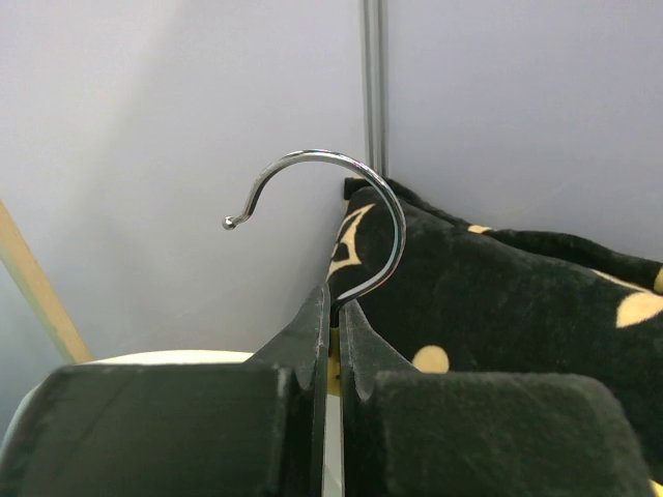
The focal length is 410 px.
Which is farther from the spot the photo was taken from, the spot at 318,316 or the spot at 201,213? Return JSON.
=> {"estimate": "spot at 201,213"}
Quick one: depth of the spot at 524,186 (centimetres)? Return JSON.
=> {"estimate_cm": 57}
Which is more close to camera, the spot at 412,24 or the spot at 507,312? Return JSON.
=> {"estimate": "spot at 507,312"}
